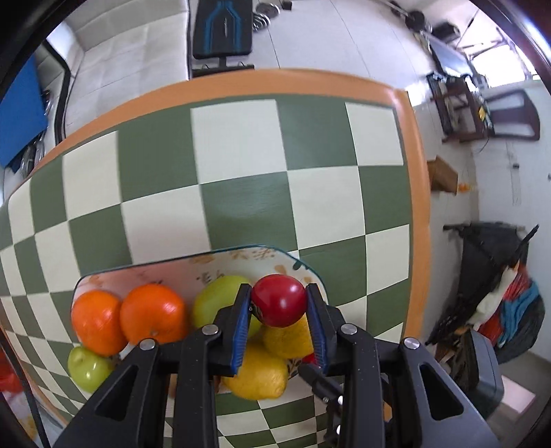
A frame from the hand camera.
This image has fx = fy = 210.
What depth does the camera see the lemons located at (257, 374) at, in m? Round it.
The depth is 0.14 meters.
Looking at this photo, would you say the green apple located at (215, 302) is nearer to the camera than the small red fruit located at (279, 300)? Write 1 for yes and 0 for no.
0
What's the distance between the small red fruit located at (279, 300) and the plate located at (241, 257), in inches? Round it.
Roughly 3 inches.
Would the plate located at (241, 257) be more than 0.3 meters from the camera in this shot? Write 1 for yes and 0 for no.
0
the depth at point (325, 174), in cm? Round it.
20 centimeters from the camera.
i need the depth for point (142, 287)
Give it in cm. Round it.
14 centimeters from the camera.
